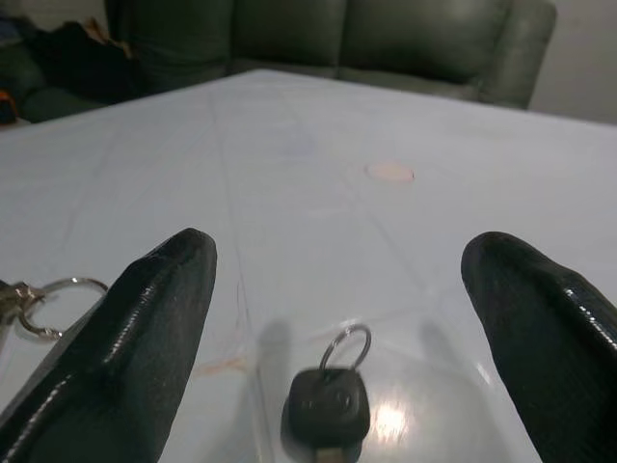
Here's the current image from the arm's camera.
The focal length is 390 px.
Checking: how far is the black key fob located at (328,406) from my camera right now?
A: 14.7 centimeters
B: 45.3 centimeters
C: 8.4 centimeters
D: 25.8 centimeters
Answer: A
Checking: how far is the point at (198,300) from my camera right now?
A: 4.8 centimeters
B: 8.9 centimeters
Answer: B
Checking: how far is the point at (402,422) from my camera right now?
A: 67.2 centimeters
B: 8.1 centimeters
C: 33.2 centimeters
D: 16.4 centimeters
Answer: D
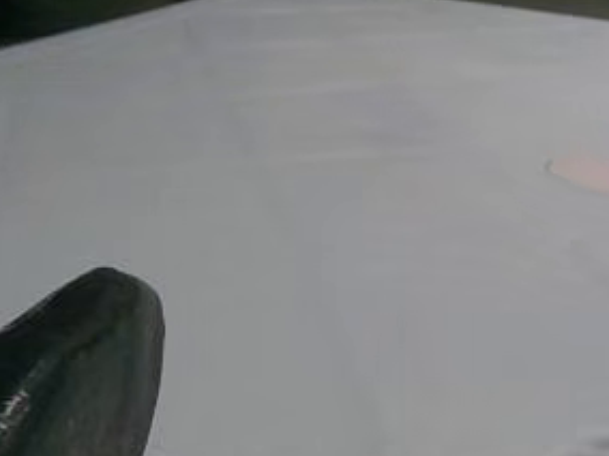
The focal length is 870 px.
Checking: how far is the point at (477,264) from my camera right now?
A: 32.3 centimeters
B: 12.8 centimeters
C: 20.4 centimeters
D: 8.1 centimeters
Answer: A
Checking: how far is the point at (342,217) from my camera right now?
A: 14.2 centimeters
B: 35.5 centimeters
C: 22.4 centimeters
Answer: B
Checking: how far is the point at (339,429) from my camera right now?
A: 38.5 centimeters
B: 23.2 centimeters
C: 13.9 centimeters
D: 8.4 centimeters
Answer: B
